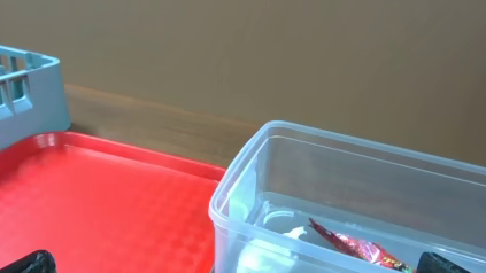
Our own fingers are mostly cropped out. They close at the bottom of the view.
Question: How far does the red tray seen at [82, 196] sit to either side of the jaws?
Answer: left: 17.1 cm

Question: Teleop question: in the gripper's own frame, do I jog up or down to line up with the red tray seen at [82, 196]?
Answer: down

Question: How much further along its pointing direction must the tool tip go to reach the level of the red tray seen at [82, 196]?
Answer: 27.0 cm

